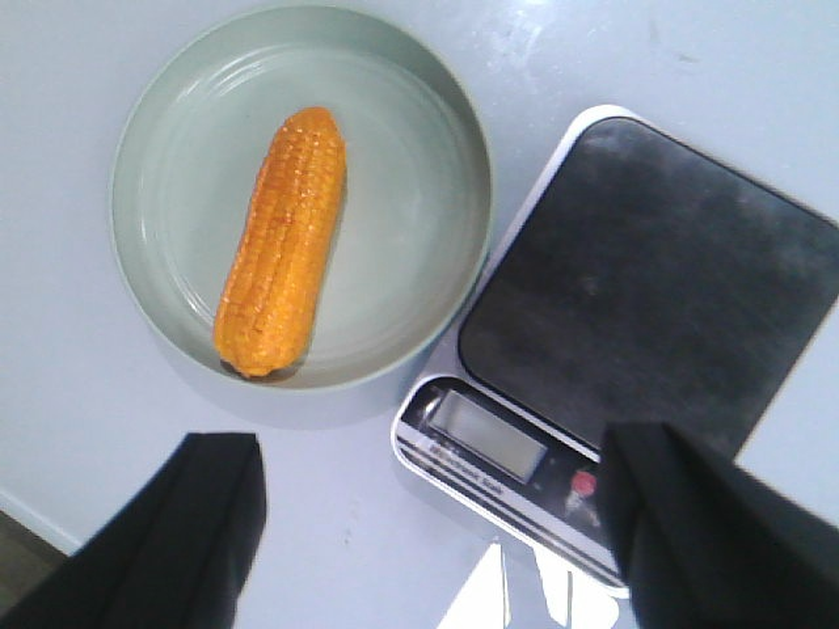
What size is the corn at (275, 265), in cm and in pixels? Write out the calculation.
Real size ≈ 13.5 cm
Opposite edges: (251, 375), (312, 108)
Apparent size = √((312 − 251)² + (375 − 108)²) = 274 px
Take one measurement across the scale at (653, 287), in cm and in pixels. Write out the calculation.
Real size ≈ 19.8 cm
Opposite edges: (507, 531), (729, 169)
Apparent size = √((729 − 507)² + (531 − 169)²) = 425 px
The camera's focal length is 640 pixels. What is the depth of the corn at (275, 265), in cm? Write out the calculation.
Distance from the camera = focal length × real size / apparent size = 640 × 13.5 / 274 = 31.5 cm
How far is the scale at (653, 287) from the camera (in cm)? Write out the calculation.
Distance from the camera = focal length × real size / apparent size = 640 × 19.8 / 425 = 29.8 cm
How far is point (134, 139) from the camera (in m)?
0.339
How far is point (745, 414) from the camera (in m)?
0.291
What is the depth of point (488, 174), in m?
0.314
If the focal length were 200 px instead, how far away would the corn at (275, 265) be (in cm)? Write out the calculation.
Distance from the camera = focal length × real size / apparent size = 200 × 13.5 / 274 = 9.9 cm
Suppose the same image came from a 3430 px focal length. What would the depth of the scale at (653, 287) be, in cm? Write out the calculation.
Distance from the camera = focal length × real size / apparent size = 3430 × 19.8 / 425 = 159.8 cm
